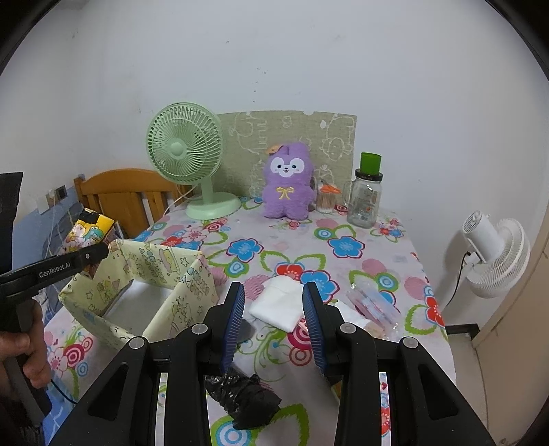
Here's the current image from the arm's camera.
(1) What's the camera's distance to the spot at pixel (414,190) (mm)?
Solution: 552 millimeters
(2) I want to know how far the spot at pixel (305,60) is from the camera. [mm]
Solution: 442 millimeters
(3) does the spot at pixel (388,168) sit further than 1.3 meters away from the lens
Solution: no
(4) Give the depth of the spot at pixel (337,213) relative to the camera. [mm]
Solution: 582 millimeters
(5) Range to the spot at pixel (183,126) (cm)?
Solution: 40.4 centimeters
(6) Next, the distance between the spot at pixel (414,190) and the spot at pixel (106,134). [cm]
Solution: 131.6 centimeters
